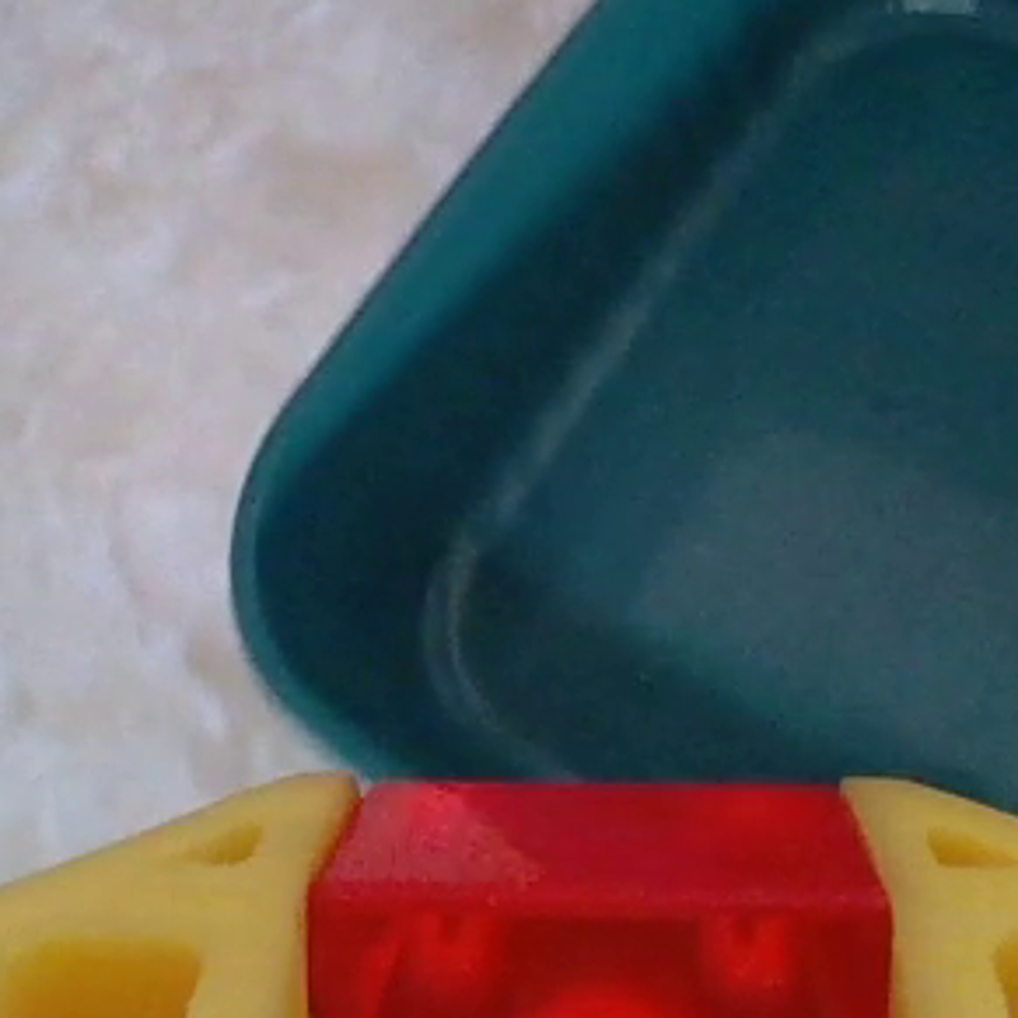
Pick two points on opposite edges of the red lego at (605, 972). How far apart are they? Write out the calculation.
Physical size ≈ 2.9 cm
Endpoints: (309, 972), (890, 972)
Size in the image = 890 − 309 = 581 px
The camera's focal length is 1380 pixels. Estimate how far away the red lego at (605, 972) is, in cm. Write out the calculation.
Depth = focal length × physical size / size in the image = 1380 × 2.9 / 581 = 6.9 cm
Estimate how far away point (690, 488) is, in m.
0.31
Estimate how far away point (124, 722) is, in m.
0.33
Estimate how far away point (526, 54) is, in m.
0.40
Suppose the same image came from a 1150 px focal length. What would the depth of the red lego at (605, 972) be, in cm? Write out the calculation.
Depth = focal length × physical size / size in the image = 1150 × 2.9 / 581 = 5.7 cm
